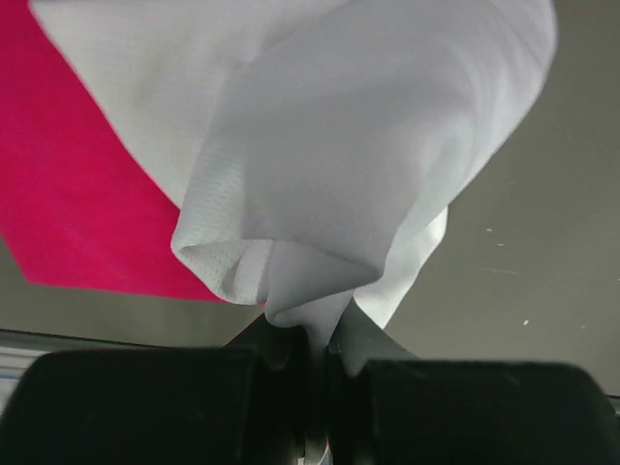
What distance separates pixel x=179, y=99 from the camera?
7.5 in
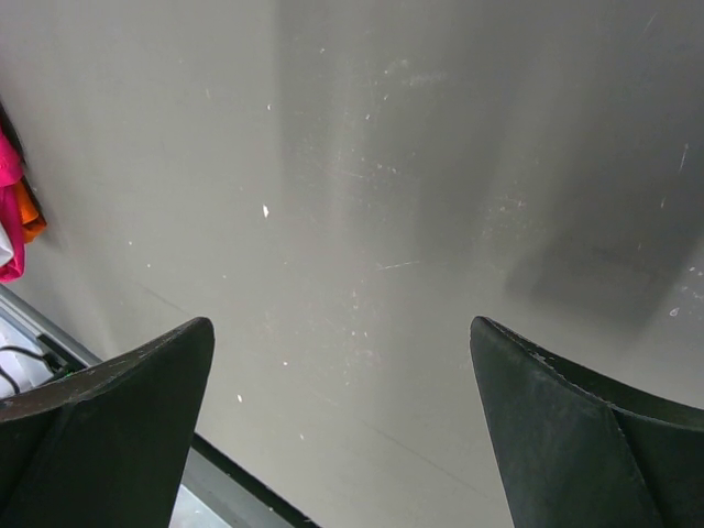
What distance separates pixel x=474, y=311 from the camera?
6.8 in
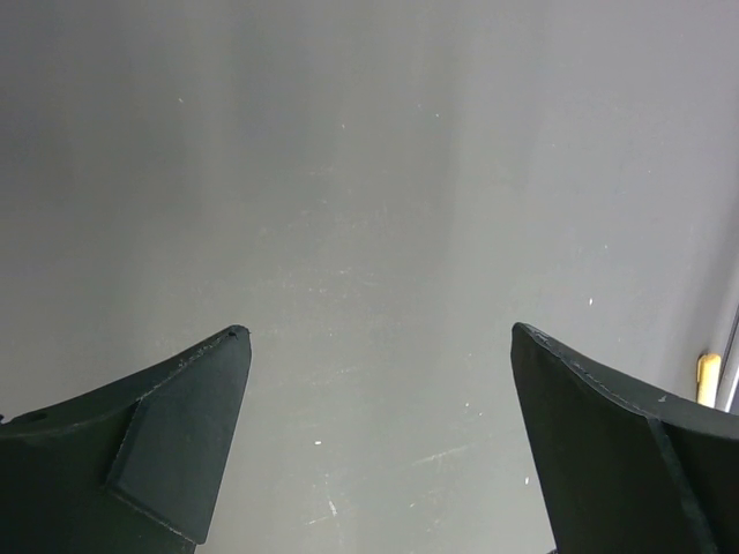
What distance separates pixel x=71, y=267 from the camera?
8.0 in
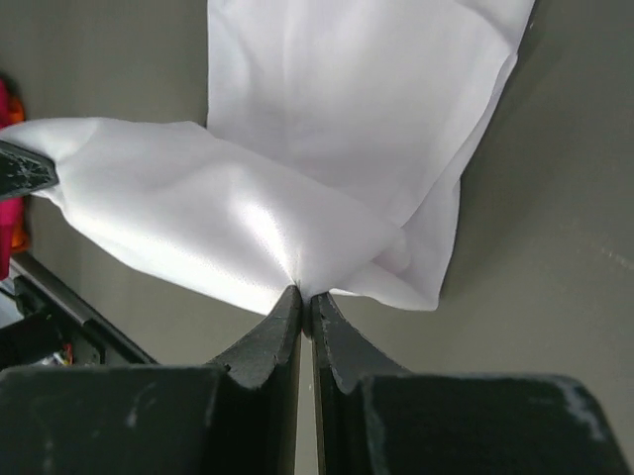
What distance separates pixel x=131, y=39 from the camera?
12.5 in
